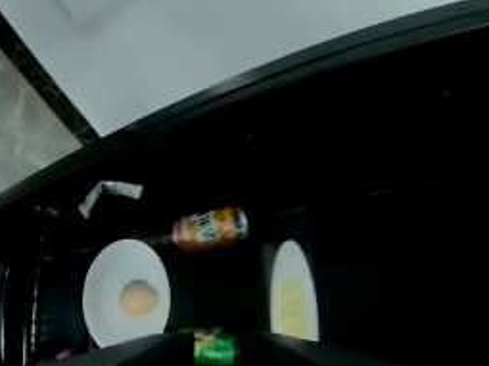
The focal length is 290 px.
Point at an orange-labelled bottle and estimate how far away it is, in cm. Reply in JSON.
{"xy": [208, 227], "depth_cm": 44.8}
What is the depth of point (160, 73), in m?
0.686
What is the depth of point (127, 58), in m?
0.667
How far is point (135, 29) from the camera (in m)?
0.611
